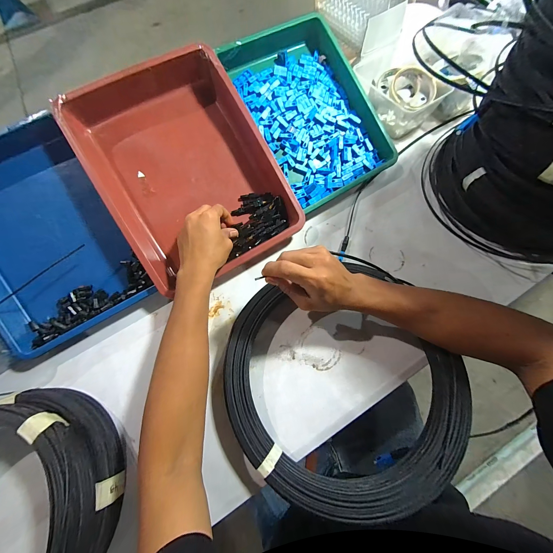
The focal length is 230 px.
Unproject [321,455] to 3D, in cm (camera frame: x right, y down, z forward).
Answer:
(8.7, 34.5, 44.9)

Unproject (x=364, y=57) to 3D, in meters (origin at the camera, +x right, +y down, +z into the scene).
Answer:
(0.179, -0.445, 0.472)

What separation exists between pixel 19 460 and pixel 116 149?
48.9 centimetres

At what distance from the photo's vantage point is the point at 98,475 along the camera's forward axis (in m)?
0.279

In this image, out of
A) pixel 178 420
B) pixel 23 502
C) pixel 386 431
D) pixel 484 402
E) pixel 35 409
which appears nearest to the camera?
pixel 178 420

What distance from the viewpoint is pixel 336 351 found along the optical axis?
13.99 inches

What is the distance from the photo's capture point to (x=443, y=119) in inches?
19.78

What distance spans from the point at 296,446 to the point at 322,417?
0.049 metres

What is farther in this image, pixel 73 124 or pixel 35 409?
pixel 73 124

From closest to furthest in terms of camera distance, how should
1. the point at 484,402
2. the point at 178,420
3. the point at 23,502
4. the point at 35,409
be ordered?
1. the point at 178,420
2. the point at 35,409
3. the point at 23,502
4. the point at 484,402

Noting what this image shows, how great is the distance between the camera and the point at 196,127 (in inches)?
16.50

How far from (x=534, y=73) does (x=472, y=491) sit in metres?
1.120

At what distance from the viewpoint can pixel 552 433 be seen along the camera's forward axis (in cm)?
21.9

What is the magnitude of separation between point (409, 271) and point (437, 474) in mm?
269

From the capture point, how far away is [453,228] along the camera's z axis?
0.409 m

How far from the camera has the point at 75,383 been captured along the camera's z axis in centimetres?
36.1

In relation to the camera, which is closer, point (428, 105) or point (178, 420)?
point (178, 420)

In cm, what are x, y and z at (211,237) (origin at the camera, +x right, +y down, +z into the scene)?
(-9.6, -5.8, 34.3)

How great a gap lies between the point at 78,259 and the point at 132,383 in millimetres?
220

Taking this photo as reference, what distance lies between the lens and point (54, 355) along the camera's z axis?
375mm

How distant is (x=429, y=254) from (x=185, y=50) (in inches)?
20.92

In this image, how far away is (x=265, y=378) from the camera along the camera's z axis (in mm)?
348

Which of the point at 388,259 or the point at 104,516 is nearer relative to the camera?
the point at 104,516
